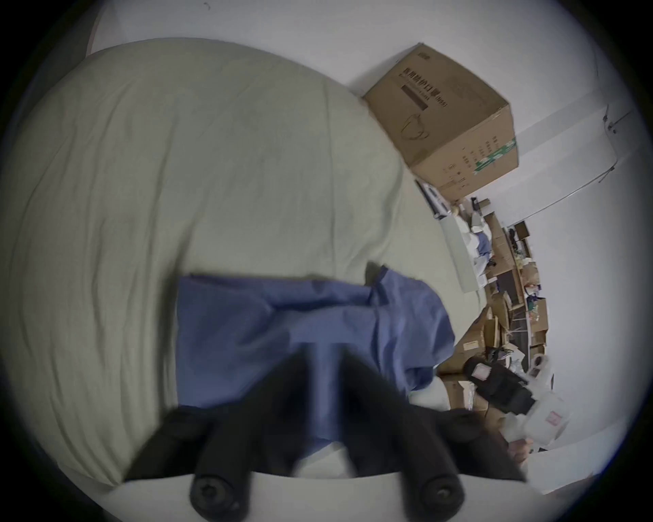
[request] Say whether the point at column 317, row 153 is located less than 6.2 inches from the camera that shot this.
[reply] no
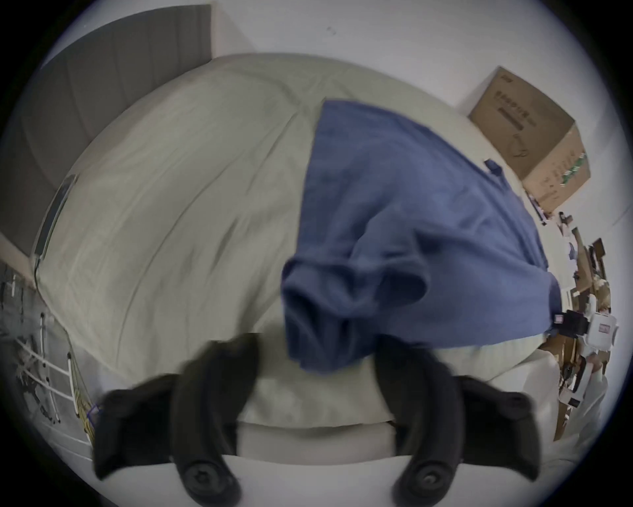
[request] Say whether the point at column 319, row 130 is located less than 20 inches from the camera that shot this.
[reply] yes
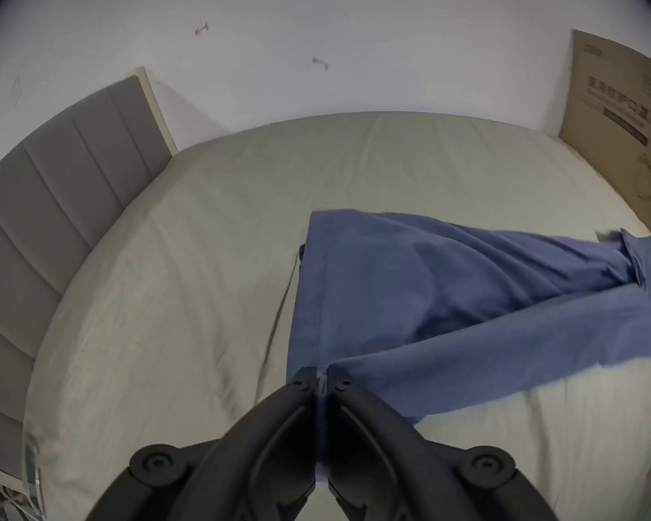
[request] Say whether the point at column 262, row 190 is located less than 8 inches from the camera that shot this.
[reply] no
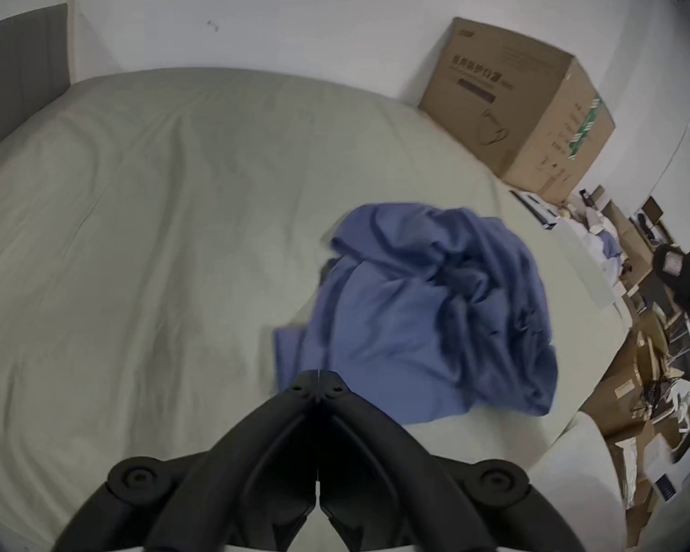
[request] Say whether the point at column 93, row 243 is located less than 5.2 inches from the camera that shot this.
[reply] no
